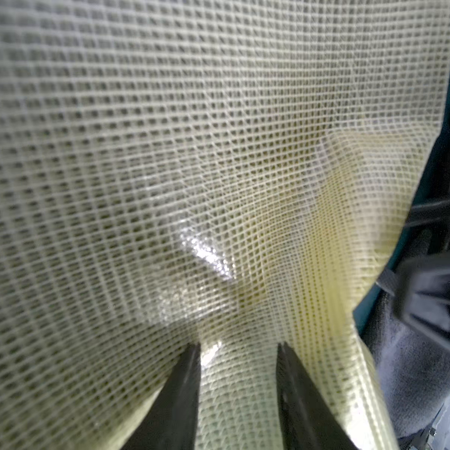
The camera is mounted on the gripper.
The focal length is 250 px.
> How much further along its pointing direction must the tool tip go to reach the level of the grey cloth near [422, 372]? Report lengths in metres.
0.066 m
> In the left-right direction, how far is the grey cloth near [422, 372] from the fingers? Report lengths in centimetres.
right by 14.5 cm
